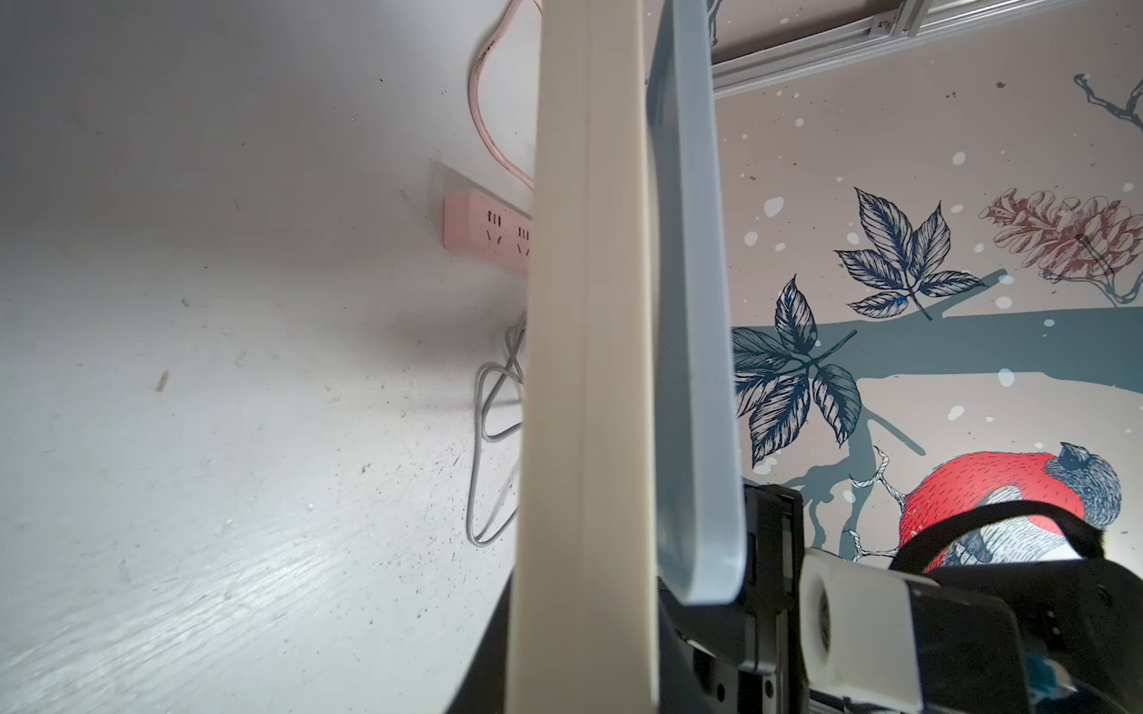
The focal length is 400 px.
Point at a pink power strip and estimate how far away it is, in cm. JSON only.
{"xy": [486, 229], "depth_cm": 31.2}
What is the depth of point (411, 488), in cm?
28.2
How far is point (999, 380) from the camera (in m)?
0.60
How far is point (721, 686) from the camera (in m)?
0.19
